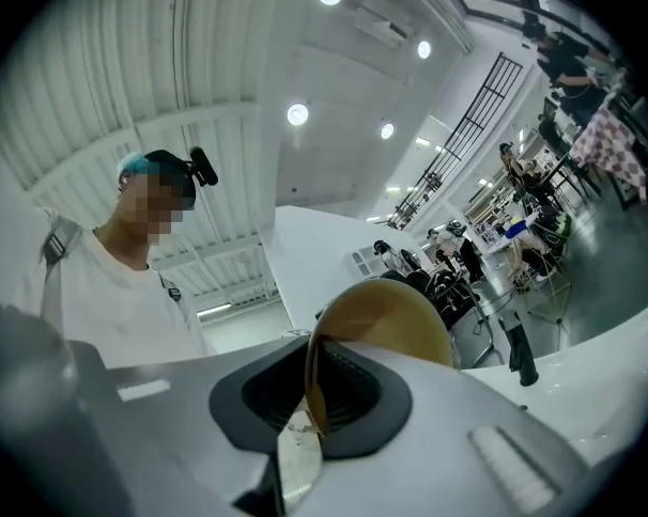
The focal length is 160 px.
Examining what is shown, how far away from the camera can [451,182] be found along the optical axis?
4.207 metres

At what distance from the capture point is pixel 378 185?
7.539 meters

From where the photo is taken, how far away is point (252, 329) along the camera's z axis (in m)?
4.702

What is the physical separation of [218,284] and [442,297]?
160.63 inches

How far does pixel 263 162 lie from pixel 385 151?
21.484 feet

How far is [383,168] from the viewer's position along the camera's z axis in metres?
6.683

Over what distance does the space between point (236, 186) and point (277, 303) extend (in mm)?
4382

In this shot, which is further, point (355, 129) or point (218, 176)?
point (355, 129)

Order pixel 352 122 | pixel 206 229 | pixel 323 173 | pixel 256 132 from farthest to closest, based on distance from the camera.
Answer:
pixel 323 173 → pixel 352 122 → pixel 206 229 → pixel 256 132

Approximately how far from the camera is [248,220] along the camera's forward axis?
7.549 ft

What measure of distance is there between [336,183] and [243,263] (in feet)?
17.384

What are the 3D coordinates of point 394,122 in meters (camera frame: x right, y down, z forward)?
(2.670, -5.089, 4.772)

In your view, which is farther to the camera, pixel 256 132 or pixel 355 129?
pixel 355 129

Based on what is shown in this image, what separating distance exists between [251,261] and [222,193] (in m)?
1.757

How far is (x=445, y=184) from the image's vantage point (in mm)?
4395

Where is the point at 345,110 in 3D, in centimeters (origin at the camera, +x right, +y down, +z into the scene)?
(73.4, -464.0, 402.8)

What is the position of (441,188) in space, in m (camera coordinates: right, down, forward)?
(3.951, -2.344, 4.574)

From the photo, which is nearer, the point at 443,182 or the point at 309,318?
the point at 309,318

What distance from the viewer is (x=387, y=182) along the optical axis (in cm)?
728.0

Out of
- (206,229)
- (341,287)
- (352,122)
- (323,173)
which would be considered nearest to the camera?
(206,229)

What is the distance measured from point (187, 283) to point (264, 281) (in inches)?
72.76

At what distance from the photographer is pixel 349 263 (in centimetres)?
332.7

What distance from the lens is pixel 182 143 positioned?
3.322ft
